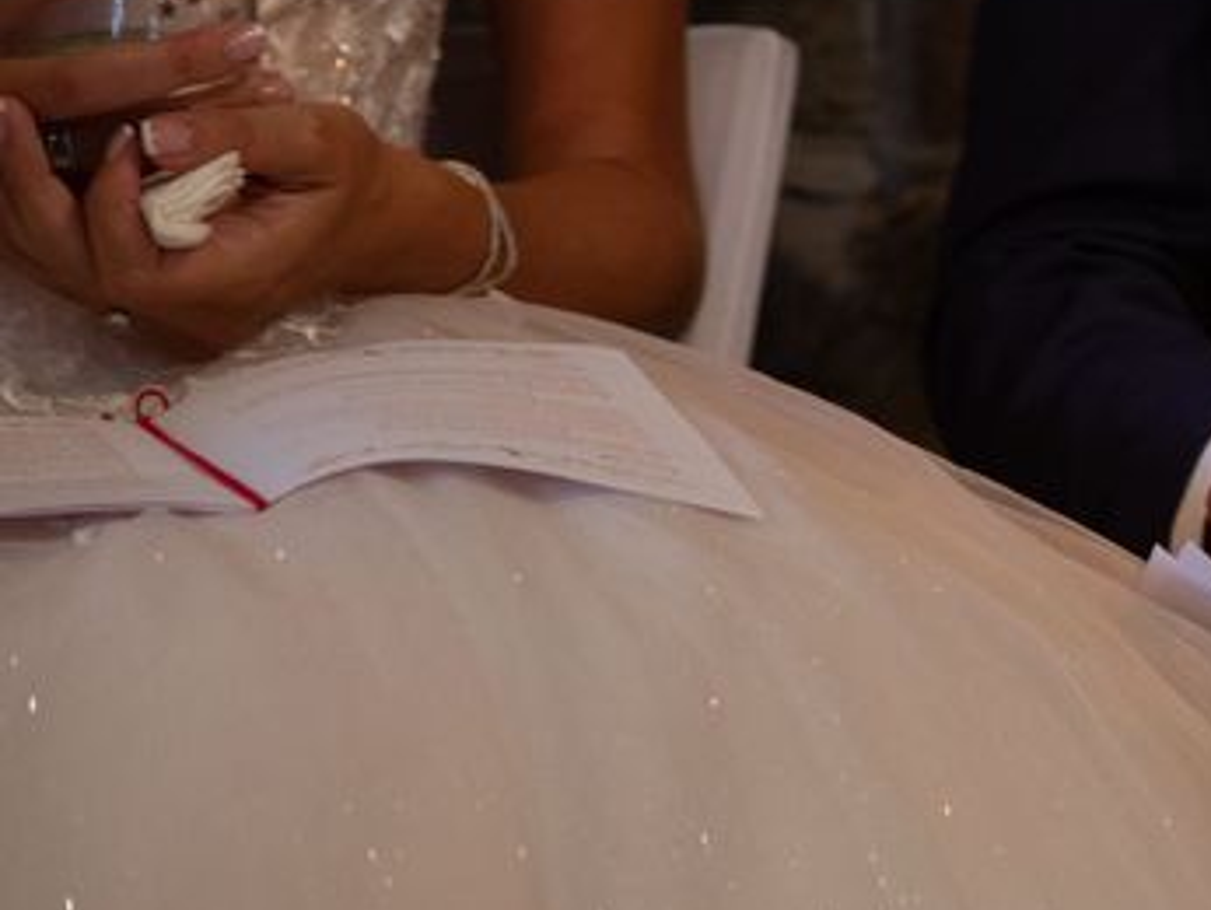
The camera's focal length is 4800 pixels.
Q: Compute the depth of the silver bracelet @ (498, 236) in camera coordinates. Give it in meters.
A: 1.63
